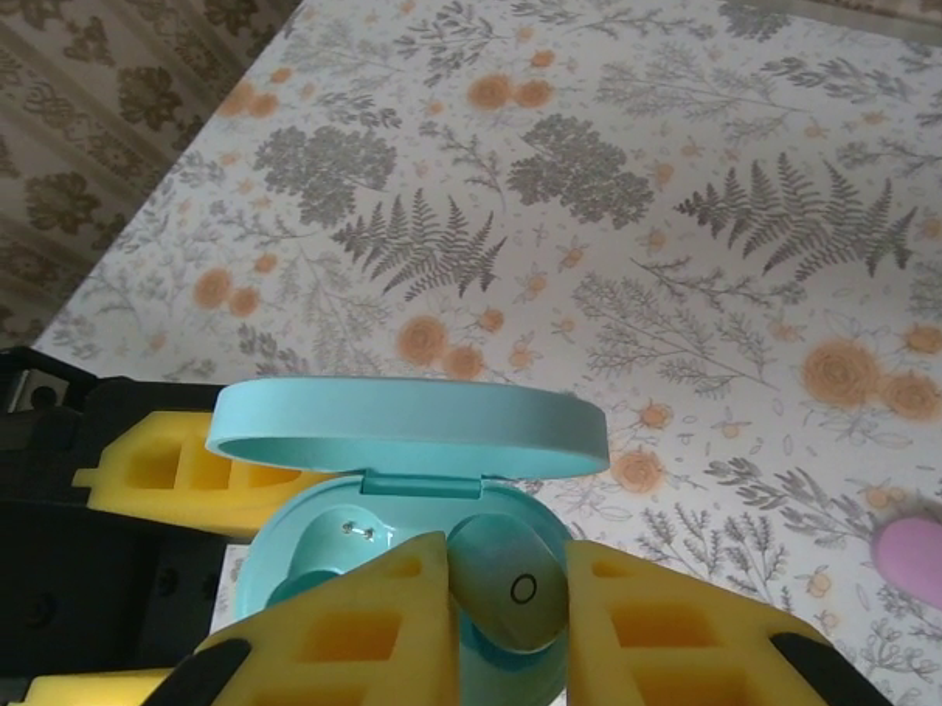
1. Suppose a sheet of paper hides the photo's right half. Would most of the pink case seen at x=935, y=562 be hidden? Answer in JSON.
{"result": "yes"}
2. If a curtain were drawn across the photo starting from the left edge, would the pink case seen at x=935, y=562 be hidden before the centre is? Answer in JSON.
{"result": "no"}
